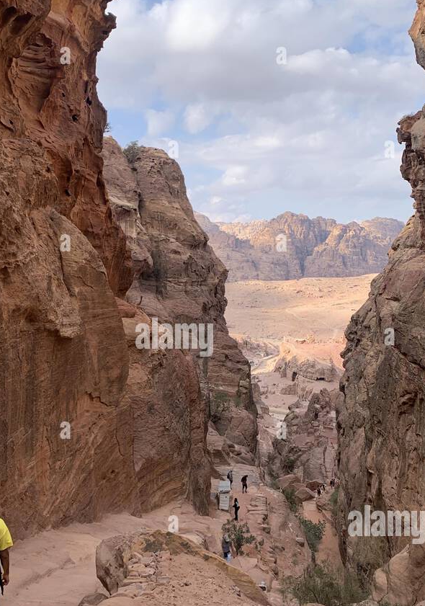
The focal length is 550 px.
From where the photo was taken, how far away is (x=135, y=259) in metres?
37.7

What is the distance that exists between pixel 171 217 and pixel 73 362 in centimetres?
3187

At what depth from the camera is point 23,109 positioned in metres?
15.3

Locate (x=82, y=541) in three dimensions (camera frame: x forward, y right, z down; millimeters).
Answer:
(10632, -2653, 4863)

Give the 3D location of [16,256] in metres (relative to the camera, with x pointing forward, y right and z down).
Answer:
(10.20, -3.64, -0.85)

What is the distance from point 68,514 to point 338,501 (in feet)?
62.4

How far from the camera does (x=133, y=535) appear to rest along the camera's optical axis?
6722mm

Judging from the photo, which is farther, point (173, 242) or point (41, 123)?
point (173, 242)

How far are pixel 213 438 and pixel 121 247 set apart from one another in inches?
712

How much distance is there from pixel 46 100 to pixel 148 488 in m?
12.2

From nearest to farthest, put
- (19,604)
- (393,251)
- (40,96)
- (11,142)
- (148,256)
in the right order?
(19,604) < (11,142) < (40,96) < (148,256) < (393,251)

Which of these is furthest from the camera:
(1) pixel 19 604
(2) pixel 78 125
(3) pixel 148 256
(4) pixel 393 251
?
(4) pixel 393 251

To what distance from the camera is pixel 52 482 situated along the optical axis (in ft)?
36.4

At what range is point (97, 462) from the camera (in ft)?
43.4

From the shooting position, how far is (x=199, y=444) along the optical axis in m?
23.3

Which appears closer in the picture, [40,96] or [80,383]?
[80,383]

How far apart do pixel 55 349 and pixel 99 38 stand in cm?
1615

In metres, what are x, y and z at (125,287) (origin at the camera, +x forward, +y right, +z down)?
(22.63, -3.58, -0.57)

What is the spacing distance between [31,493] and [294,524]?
18761 millimetres

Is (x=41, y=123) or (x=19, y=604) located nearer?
(x=19, y=604)

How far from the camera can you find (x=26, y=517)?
9.87m

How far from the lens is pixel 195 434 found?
23.1m

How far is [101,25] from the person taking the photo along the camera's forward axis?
22.5 meters
